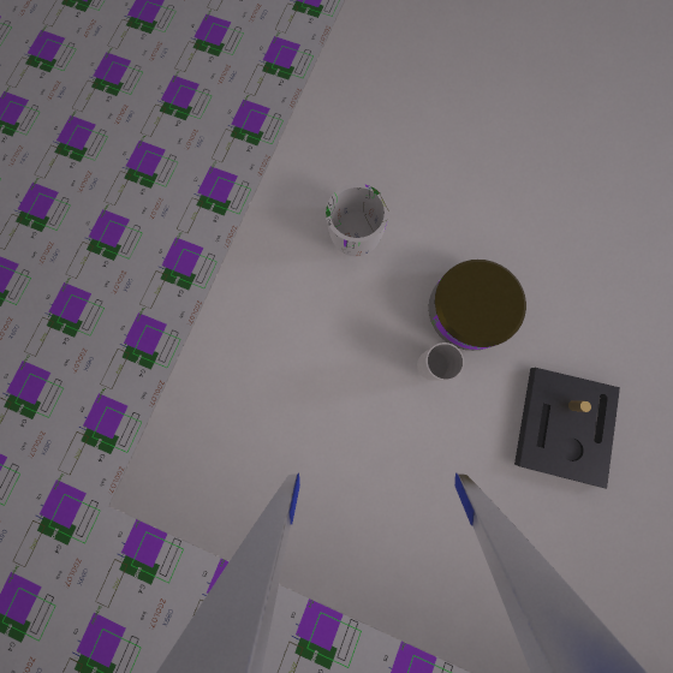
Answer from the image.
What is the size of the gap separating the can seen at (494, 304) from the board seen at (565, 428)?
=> 1.6 inches.
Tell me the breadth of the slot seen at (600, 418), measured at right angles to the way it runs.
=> 0.3 inches.
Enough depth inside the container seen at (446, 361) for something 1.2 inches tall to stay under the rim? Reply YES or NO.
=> YES.
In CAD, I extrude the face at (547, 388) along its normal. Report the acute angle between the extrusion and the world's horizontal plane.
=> 90 deg.
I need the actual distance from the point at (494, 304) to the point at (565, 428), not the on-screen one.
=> 5.3 inches.
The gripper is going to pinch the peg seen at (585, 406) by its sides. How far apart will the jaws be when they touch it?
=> 0.4 inches.
